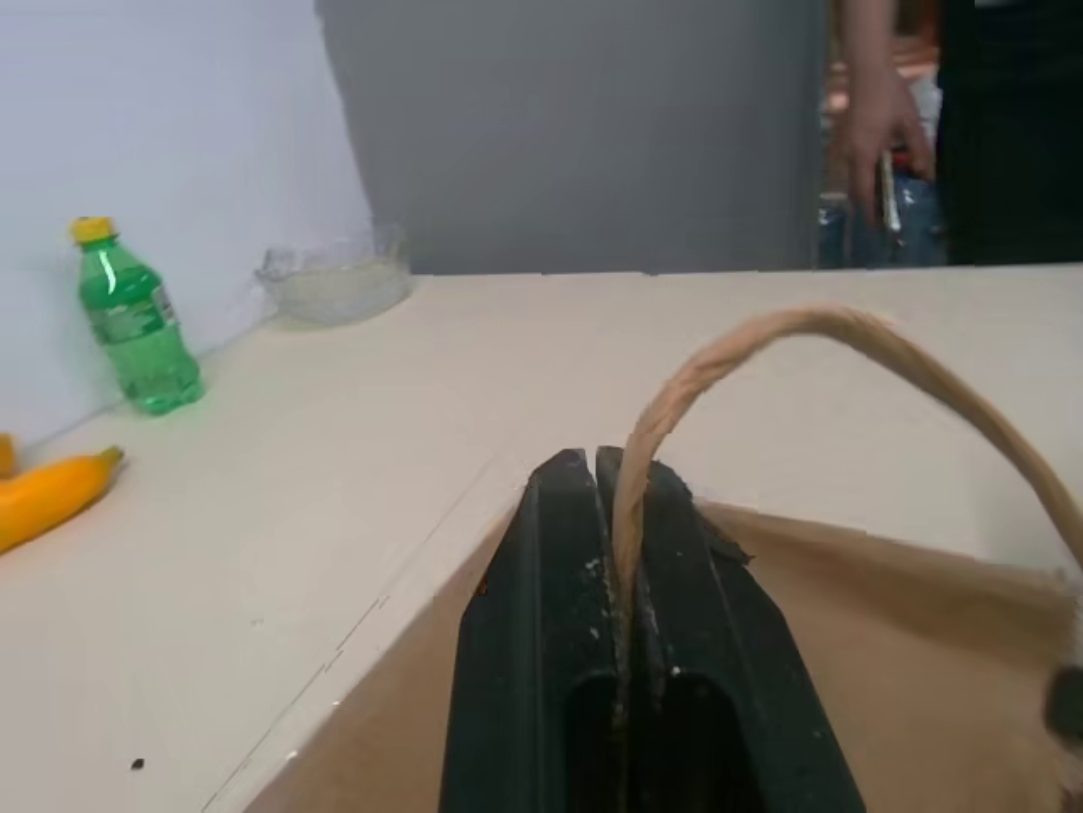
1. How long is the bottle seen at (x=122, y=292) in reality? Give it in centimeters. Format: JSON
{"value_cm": 16.0}
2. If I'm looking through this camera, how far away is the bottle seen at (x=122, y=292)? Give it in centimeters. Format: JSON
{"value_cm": 51.5}
